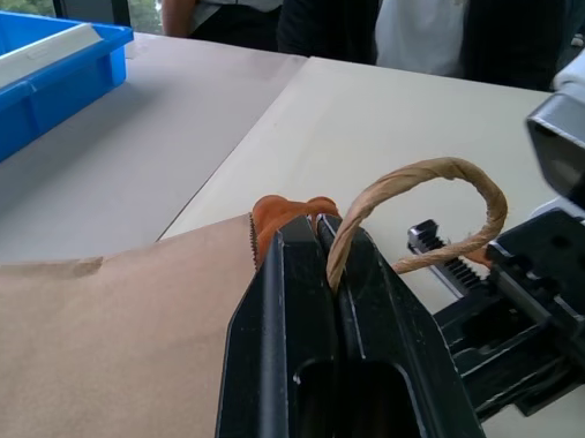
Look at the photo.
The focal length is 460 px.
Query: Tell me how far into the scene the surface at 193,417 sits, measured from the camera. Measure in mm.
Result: Looks like 200 mm.
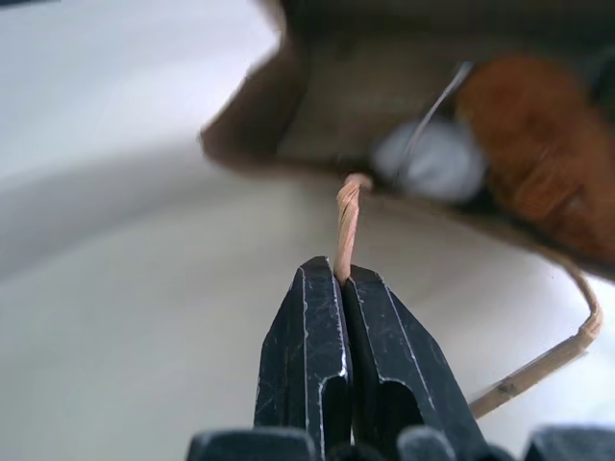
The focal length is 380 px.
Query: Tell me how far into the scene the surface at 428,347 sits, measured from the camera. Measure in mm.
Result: Looks like 63 mm.
